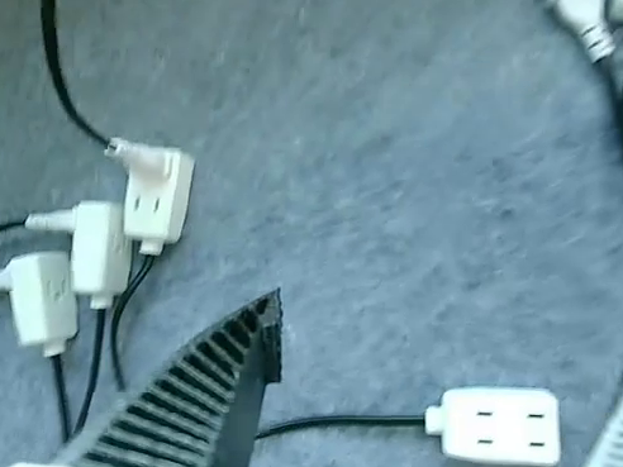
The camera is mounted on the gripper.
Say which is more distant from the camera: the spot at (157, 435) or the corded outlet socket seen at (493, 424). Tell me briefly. Probably the corded outlet socket seen at (493, 424).
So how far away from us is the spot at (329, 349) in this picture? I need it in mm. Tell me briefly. About 295 mm from the camera.
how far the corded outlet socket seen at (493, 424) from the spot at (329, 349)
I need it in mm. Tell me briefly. About 85 mm apart.
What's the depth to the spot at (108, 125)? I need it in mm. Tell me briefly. The depth is 344 mm.
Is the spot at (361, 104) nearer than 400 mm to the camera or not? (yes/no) Yes.
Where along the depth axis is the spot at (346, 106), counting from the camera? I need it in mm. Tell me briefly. The spot at (346, 106) sits about 306 mm away.
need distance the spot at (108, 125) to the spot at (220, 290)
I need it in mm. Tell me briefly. That's roughly 124 mm.
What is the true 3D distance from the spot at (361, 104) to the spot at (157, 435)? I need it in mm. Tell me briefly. Roughly 242 mm in a straight line.
